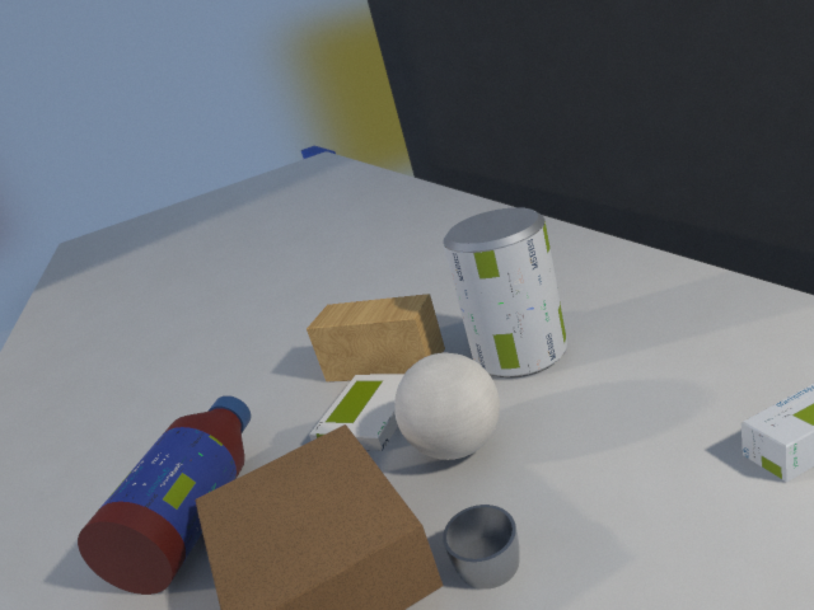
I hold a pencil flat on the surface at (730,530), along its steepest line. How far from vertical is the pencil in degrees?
90
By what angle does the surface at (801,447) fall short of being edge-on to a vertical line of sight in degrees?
1
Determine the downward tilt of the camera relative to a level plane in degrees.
24
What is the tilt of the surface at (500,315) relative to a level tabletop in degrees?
90
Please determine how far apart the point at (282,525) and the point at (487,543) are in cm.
11
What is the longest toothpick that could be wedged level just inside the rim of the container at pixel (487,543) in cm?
3
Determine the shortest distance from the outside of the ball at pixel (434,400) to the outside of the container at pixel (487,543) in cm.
5
